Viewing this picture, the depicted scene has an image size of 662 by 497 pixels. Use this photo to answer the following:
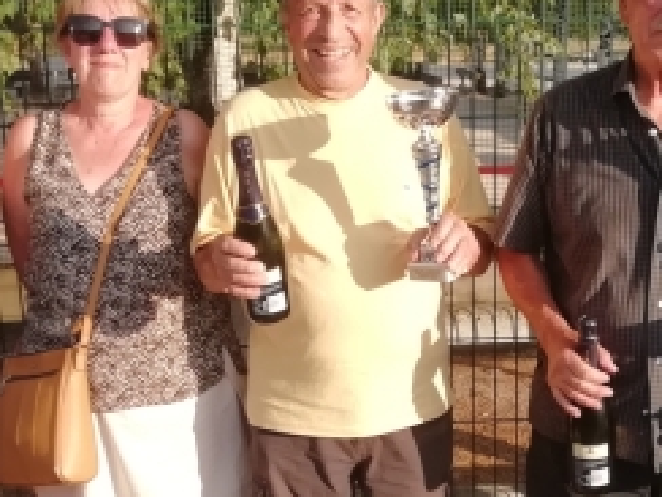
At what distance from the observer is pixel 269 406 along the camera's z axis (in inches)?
122

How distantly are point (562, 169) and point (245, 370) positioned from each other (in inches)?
47.6

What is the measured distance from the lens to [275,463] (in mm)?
3116

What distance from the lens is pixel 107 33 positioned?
10.1ft

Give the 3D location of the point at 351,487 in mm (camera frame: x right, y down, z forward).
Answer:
(57, 663, 3213)

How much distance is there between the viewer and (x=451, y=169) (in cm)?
306

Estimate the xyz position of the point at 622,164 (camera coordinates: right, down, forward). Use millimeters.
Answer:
(698, -201, 2784)

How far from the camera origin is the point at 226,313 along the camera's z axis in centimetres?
336

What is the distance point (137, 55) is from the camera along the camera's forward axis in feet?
10.3

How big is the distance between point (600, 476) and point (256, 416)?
36.5 inches

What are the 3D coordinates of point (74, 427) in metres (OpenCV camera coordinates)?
(-0.67, 0.47, 3.08)

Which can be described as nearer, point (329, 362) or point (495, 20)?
point (329, 362)

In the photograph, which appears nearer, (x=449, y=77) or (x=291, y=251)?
(x=291, y=251)

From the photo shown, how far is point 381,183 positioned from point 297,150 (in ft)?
0.75

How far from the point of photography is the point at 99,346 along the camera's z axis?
10.4 ft

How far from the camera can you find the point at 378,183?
2.96 m

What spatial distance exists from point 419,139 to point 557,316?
558 mm

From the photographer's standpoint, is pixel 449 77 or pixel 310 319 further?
pixel 449 77

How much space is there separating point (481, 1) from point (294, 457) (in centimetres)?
169

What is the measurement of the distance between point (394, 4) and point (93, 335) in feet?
5.27

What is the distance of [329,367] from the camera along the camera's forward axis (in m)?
3.00
